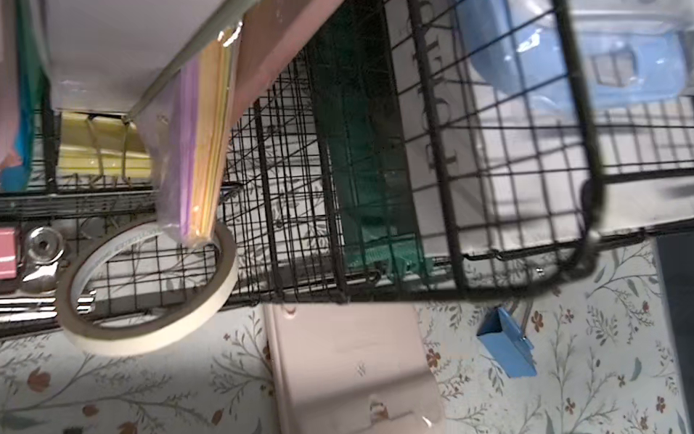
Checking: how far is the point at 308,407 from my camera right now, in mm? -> 311 millimeters
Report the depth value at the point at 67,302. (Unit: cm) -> 22.9 centimeters
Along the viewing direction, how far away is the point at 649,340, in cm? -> 55.5 centimeters
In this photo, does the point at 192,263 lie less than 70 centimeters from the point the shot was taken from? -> yes
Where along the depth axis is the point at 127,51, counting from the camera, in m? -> 0.134 meters
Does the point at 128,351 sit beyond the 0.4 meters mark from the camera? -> no
